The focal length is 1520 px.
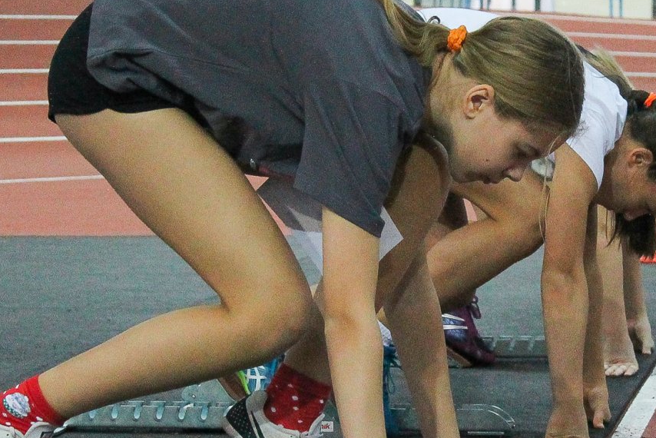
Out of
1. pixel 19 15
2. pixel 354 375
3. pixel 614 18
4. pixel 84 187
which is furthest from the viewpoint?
pixel 614 18

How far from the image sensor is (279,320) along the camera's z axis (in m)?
2.37

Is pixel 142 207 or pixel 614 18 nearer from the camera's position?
pixel 142 207

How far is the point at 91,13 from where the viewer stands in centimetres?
247

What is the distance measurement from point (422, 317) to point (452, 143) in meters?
0.41

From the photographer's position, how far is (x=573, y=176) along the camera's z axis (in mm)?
3025

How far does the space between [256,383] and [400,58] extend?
1402 mm

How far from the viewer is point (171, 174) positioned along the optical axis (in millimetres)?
2382

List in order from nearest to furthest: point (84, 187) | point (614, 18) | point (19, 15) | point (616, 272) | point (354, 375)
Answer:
point (354, 375) → point (616, 272) → point (84, 187) → point (19, 15) → point (614, 18)

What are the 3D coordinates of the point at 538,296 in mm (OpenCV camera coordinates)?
(738, 271, 5330)

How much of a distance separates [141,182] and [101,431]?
1.13 m

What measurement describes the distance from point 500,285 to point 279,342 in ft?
10.7

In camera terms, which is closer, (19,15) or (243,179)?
(243,179)

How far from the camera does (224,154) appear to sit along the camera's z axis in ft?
7.97

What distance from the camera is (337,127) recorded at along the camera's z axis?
7.19 feet

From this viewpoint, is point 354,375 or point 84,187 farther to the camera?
point 84,187

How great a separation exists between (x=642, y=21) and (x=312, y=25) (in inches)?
543

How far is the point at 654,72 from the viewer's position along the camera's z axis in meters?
13.9

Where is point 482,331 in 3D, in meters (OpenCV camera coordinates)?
(0.47, 0.34, 4.59)

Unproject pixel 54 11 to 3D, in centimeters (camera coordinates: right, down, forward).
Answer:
(-237, -181, 1319)

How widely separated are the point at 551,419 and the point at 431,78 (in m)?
1.07

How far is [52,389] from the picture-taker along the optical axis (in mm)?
2445

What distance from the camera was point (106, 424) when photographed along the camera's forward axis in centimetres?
337
